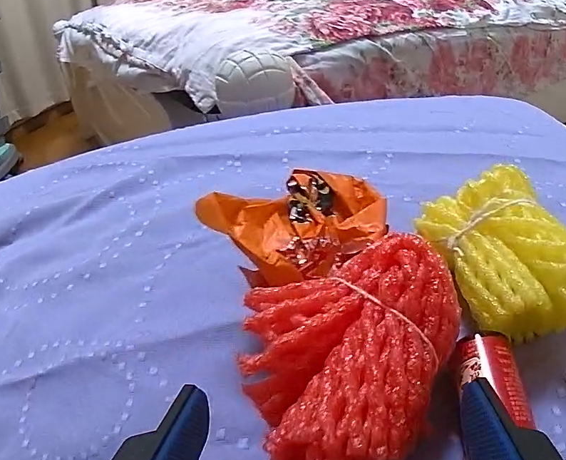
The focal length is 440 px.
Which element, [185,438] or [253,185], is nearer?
[185,438]

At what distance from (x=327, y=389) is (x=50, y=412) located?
0.124 m

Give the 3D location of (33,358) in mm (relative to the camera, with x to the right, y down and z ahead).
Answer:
(-119, 56, 175)

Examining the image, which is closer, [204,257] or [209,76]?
[204,257]

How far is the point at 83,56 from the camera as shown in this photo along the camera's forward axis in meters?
1.258

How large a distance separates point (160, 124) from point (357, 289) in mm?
766

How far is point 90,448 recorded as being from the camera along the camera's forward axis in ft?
0.450

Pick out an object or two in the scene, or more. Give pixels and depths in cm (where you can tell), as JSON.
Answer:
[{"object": "red foam net", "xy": [357, 365]}, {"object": "yellow net", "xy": [514, 258]}, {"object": "purple-covered counter", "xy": [8, 315], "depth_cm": 20.1}]

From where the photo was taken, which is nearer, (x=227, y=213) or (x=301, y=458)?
(x=301, y=458)

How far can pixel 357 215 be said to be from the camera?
168 mm

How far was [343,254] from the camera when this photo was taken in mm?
145

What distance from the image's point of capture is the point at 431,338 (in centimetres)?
11.1

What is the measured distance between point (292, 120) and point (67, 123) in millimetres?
2521

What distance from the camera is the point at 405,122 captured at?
0.988 feet

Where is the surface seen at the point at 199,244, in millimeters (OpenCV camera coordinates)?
(-43, 7, 221)

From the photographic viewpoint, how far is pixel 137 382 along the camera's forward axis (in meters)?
0.159

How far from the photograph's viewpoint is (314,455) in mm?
97

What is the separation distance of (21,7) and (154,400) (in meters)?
2.783
